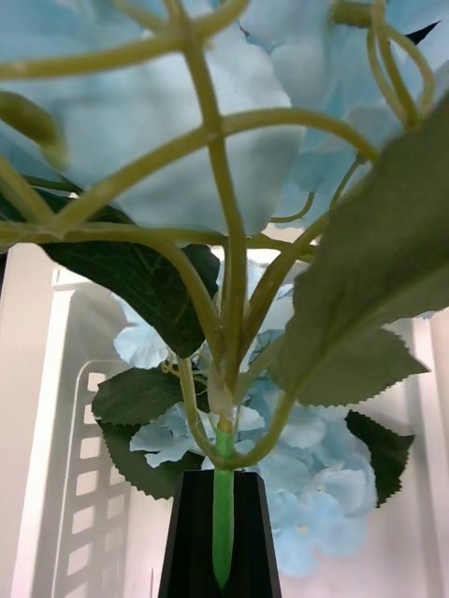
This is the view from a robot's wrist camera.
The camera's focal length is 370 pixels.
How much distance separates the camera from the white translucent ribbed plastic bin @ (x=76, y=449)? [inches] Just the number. 10.6
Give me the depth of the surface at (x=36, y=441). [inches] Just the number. 9.9
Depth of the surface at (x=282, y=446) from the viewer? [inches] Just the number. 9.1
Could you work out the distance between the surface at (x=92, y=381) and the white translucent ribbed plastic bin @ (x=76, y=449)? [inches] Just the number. 2.0
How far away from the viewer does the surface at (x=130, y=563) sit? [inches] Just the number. 12.2
